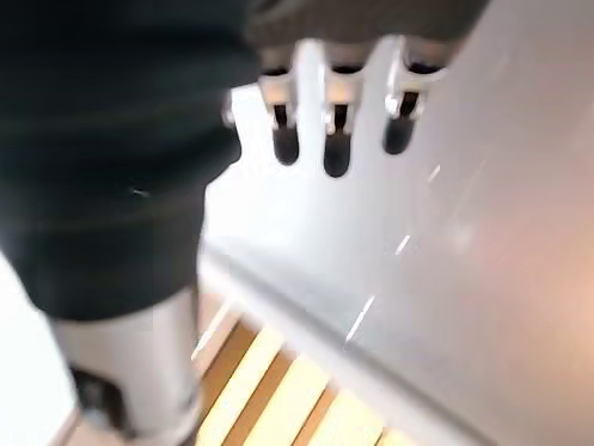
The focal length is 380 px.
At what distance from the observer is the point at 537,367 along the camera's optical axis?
18.06 inches

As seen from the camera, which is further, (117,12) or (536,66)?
(536,66)

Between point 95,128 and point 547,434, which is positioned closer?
point 95,128

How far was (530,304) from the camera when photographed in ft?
1.537

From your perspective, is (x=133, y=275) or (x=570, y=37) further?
(x=570, y=37)

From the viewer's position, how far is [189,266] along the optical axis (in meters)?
0.069

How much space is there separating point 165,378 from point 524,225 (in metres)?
0.505

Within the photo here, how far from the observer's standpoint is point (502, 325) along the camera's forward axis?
0.476 meters

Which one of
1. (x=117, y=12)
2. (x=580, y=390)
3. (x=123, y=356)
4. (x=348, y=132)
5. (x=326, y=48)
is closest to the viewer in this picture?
(x=117, y=12)

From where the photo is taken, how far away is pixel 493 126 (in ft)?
1.606

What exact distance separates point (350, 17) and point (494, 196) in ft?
1.554

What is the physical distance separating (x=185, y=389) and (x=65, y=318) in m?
0.032

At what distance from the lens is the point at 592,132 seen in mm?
454

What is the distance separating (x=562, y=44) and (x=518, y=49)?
45mm

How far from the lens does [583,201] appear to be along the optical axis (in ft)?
1.495

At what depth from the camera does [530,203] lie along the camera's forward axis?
47.5cm

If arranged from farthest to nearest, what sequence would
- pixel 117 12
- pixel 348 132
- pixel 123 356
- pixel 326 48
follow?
pixel 348 132 > pixel 326 48 > pixel 123 356 > pixel 117 12

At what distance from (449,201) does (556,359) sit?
9.01 inches

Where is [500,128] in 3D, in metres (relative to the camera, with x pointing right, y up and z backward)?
(0.251, 0.116, -0.487)

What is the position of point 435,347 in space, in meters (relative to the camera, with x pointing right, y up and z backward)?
(0.188, -0.169, -0.505)

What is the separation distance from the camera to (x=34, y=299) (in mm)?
65

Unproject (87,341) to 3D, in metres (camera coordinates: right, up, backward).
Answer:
(-0.040, -0.022, -0.069)
